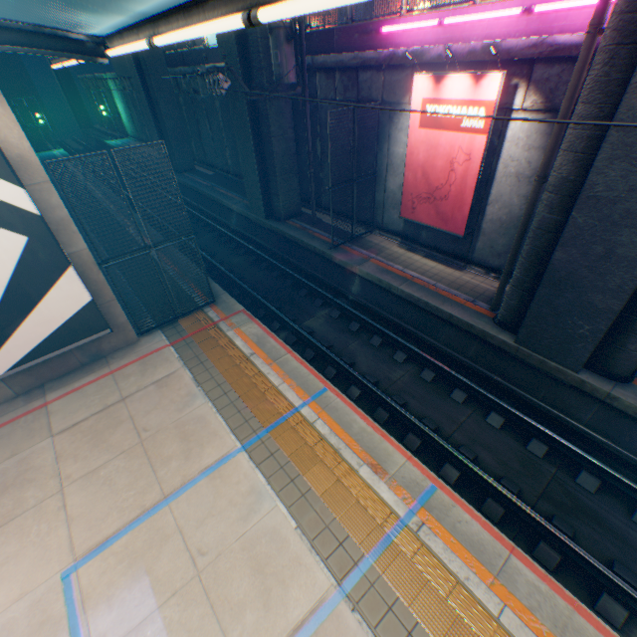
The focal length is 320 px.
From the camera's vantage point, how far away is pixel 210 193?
20.3 meters

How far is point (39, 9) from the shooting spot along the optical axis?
133 feet

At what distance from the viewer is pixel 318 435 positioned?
6754 mm

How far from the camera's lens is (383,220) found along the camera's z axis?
1375cm

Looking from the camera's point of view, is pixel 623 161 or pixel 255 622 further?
pixel 623 161

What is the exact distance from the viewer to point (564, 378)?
7.87 m

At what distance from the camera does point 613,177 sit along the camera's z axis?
5648 mm

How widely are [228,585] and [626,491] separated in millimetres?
7949

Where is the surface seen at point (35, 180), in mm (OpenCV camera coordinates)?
(-5765, -2807, 6484)

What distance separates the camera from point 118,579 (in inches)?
198

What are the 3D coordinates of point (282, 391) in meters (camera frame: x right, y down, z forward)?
(-0.88, 1.78, 7.73)

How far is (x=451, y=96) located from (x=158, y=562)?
12587mm

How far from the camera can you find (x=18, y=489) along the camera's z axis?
6227mm

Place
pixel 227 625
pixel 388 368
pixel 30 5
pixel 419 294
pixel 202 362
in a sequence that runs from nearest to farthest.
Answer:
pixel 227 625, pixel 202 362, pixel 388 368, pixel 419 294, pixel 30 5

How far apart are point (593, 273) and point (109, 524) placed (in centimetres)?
1041

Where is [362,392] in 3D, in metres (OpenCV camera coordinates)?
(1.26, 2.10, 9.04)

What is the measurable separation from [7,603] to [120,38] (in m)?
8.61

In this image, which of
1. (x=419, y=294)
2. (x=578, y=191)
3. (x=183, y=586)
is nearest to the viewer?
(x=183, y=586)

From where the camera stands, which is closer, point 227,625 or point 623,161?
point 227,625

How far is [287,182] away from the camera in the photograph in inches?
597

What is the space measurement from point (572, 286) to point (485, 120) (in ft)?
16.5

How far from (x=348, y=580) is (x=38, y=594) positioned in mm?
4812

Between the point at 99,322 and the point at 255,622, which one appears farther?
the point at 99,322
